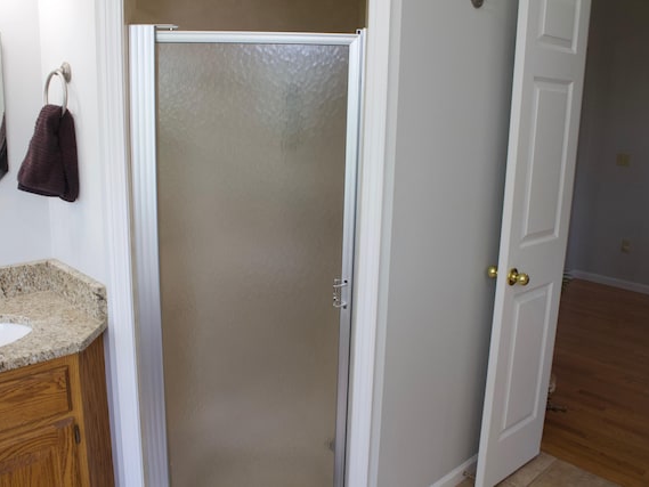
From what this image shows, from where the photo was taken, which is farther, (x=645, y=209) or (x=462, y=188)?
(x=645, y=209)

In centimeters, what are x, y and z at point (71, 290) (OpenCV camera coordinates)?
(-83, 15, 176)

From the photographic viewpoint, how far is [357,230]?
5.69 ft

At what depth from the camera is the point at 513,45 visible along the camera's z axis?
2009mm

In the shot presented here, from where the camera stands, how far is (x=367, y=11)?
63.0 inches

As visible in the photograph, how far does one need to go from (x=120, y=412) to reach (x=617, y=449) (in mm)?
2231

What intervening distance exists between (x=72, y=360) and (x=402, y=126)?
119cm

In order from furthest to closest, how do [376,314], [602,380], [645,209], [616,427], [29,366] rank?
[645,209], [602,380], [616,427], [376,314], [29,366]

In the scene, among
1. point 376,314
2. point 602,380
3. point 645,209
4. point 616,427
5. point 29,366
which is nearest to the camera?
point 29,366

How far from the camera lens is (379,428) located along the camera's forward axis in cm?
183

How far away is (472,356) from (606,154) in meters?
3.82

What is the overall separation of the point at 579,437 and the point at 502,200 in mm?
1341

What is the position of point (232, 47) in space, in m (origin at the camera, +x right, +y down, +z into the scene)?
(-0.29, -0.61, 1.65)

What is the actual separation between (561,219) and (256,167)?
1319 mm

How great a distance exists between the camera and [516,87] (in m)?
1.87

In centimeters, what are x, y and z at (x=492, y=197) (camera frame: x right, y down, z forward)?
(65, -18, 208)

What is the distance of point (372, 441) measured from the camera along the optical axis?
1.84 meters

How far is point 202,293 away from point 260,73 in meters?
0.74

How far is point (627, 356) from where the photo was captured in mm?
3633

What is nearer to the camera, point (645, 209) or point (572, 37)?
point (572, 37)

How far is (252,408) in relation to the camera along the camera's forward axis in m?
1.90

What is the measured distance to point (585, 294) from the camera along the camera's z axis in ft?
16.3

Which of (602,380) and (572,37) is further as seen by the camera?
(602,380)
